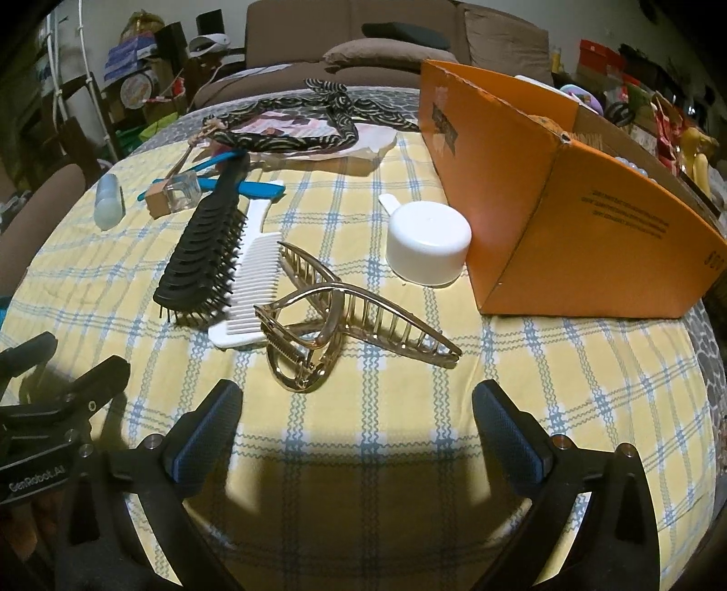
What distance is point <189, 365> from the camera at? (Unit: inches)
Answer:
4.4
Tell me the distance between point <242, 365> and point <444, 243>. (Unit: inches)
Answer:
4.3
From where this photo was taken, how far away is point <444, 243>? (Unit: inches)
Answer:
5.0
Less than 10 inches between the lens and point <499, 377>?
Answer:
Yes.
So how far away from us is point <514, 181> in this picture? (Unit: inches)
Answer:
3.5
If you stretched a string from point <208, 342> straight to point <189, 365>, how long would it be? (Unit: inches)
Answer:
0.6
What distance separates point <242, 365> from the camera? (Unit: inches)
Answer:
4.5
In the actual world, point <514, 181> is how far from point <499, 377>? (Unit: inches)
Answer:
3.3
